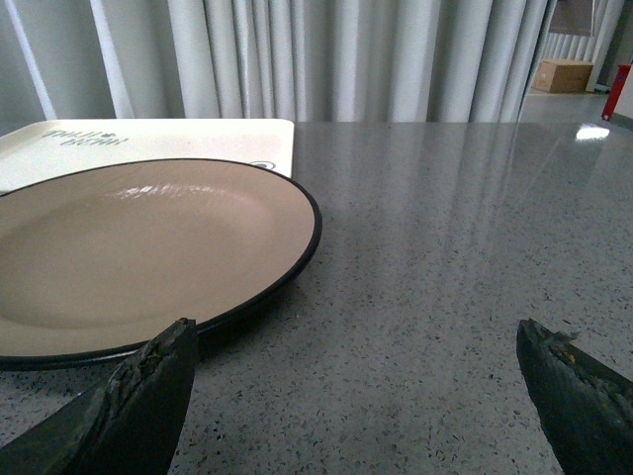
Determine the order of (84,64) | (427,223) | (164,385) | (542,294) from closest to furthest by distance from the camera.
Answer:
(164,385) → (542,294) → (427,223) → (84,64)

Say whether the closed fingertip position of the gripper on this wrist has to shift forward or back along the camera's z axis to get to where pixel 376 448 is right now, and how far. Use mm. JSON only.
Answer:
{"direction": "forward", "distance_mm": 66}

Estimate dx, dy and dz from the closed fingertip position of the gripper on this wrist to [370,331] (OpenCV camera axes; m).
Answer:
(0.023, 0.029, 0.128)

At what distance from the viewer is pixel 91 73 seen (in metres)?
0.635

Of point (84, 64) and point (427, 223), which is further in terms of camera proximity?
point (84, 64)

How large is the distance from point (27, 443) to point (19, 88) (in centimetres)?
77.8

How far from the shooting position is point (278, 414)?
18.0 centimetres

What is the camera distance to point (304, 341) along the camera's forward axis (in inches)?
8.64

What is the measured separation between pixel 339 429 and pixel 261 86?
565 mm

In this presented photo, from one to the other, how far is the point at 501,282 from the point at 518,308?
1.10 inches

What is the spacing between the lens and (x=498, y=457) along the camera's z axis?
0.534 feet

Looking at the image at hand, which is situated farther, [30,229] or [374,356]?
[30,229]

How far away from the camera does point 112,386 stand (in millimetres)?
73

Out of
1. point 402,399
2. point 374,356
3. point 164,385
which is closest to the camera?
point 164,385

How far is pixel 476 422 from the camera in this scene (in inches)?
6.98

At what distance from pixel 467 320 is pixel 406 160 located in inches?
11.63

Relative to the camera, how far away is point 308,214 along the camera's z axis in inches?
9.93

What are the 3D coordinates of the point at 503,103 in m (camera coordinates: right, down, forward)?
(0.309, -0.230, 0.646)

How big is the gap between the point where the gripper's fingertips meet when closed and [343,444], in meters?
0.093

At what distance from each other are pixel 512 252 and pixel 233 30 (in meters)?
0.505

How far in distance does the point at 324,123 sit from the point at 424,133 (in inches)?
6.20

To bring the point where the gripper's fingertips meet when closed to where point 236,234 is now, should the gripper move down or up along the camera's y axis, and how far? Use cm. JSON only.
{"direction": "up", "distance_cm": 2.8}

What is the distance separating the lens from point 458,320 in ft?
0.777

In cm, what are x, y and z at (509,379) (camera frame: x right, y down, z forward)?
(9.8, 6.9, 19.8)

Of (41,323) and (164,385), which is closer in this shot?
(164,385)

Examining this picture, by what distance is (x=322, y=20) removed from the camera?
59.5cm

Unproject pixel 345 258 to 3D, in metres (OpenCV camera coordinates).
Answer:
(0.022, 0.012, 0.296)
